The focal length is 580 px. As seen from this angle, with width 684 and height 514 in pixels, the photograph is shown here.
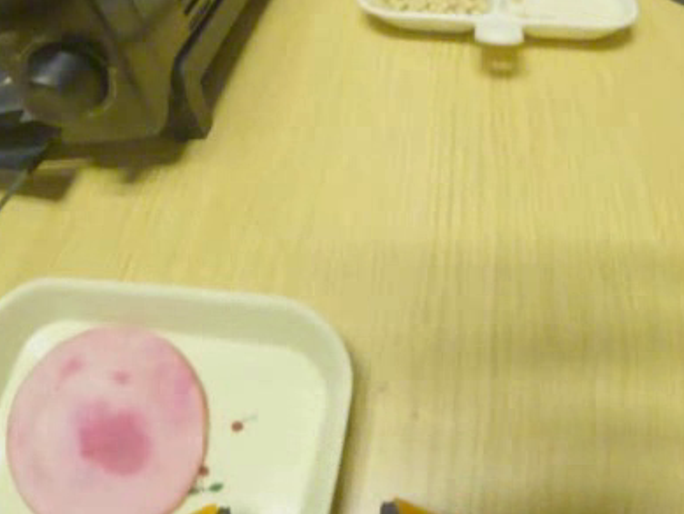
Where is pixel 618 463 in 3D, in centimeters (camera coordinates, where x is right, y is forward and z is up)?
(7.9, 13.3, -6.3)

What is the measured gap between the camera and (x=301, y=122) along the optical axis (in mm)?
241

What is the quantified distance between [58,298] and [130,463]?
0.263 feet

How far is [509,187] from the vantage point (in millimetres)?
198

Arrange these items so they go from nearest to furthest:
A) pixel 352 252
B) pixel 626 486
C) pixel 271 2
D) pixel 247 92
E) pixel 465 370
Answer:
pixel 626 486 < pixel 465 370 < pixel 352 252 < pixel 247 92 < pixel 271 2

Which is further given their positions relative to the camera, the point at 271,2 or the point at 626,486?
the point at 271,2

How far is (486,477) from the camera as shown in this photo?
0.456 ft

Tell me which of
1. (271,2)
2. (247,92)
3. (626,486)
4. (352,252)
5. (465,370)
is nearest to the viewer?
(626,486)

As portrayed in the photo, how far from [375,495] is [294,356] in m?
0.055

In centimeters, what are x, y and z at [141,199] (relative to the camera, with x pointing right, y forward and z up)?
(-8.6, 23.0, 2.9)

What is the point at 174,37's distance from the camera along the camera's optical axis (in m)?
0.218

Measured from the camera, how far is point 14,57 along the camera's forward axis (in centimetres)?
17.8

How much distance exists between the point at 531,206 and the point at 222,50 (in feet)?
0.670

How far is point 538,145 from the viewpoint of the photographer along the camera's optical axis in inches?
8.21

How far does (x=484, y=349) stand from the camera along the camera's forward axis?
16.3cm

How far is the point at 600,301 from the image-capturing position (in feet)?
0.539

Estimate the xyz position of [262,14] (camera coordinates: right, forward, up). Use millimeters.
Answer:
(-45, 313, 170)

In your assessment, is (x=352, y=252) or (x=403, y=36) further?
(x=403, y=36)

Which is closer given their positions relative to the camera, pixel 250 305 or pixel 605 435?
pixel 605 435

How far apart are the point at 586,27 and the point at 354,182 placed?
15.2 centimetres

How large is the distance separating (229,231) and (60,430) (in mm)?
104

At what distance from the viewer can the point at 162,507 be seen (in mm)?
144

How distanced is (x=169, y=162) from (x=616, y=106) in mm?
201
